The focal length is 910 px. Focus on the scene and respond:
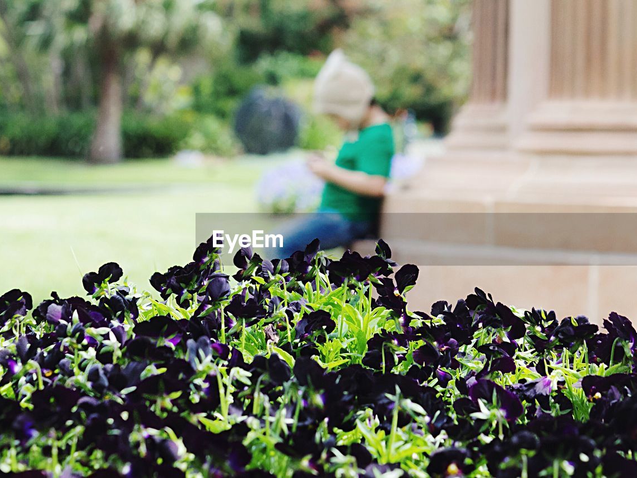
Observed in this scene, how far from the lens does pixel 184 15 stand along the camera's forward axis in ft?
76.0

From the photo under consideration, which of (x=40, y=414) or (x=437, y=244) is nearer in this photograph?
(x=40, y=414)

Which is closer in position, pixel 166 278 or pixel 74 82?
pixel 166 278

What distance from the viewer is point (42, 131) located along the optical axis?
2487 cm

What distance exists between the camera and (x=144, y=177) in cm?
1807

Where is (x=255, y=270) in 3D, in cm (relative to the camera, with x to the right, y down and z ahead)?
(-14, 7, 198)

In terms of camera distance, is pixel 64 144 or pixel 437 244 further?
pixel 64 144

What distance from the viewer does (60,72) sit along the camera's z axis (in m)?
30.1

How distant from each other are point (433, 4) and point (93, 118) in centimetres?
1043

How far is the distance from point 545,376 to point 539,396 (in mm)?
115

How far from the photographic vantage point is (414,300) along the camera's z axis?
399 centimetres

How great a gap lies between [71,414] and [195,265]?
64cm

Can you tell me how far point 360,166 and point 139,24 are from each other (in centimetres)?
1937

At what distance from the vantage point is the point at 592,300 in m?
3.60

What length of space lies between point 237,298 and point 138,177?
54.4 ft

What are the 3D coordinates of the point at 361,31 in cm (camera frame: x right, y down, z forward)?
(167, -815, 3563)

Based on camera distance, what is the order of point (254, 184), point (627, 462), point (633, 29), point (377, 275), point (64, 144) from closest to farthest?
point (627, 462) → point (377, 275) → point (633, 29) → point (254, 184) → point (64, 144)

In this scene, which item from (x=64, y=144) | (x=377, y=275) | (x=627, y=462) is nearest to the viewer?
(x=627, y=462)

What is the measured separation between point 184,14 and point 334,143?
200 inches

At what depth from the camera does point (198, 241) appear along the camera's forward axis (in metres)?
6.58

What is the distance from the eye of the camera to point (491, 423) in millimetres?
1435

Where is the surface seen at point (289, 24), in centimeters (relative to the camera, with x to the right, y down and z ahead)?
(-123, -906, 3833)

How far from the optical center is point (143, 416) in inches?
49.0
